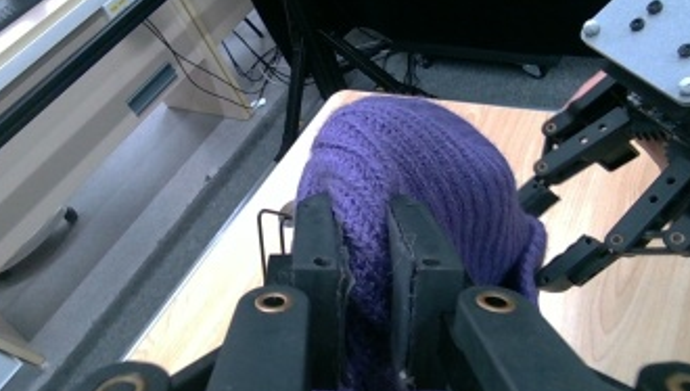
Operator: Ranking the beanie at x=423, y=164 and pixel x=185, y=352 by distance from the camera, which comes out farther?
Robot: Pixel x=185, y=352.
